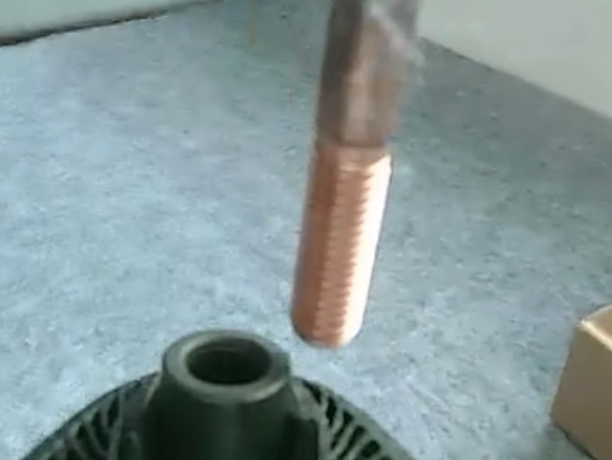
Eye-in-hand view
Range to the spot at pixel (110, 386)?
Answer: 32.7 centimeters
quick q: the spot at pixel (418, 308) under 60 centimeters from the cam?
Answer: yes
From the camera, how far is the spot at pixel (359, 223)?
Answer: 10.1 centimeters
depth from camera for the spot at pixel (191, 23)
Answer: 68.4 centimeters
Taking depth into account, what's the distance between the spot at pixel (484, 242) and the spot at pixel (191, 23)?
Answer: 37.4 centimeters
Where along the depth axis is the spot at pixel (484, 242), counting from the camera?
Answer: 42.6 centimeters
